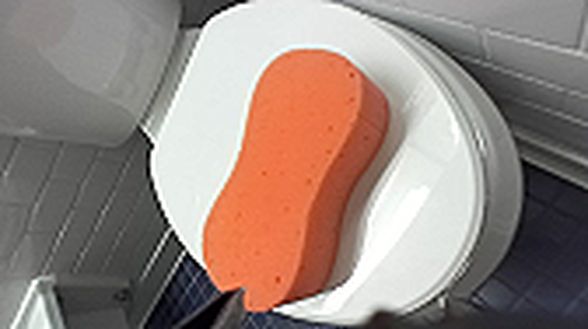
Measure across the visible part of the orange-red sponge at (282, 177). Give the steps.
Real size ≈ 10.3 cm
Edge pixels: (238, 160), (345, 203)
Apparent size = √((345 − 238)² + (203 − 160)²) = 115 px
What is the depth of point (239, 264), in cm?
26.3
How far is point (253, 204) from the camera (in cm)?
26.5
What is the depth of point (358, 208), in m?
0.272
